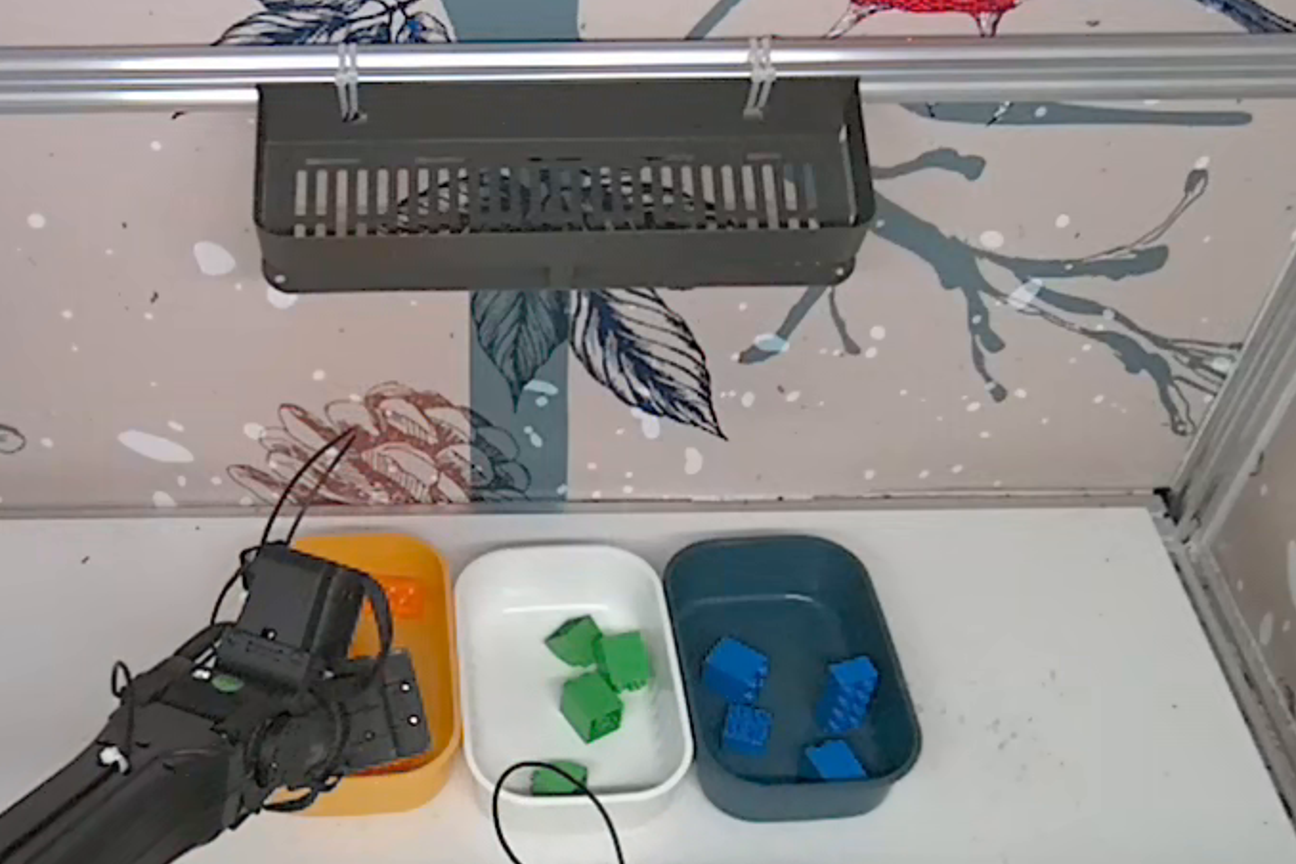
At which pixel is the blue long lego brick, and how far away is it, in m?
(849, 685), 1.034 m
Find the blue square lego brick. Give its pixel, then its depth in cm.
(736, 671), 108.7 cm
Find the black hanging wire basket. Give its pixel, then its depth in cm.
(356, 203), 95.6 cm
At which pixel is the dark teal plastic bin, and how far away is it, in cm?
(801, 706), 108.6 cm
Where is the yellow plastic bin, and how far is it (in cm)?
(413, 557), 112.8 cm
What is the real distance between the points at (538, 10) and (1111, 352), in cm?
56.7
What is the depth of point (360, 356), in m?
1.162
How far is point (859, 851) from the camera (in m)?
1.015
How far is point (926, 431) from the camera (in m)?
1.226
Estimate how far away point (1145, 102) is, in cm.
99.5
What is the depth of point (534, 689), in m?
1.096
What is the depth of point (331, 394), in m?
1.186
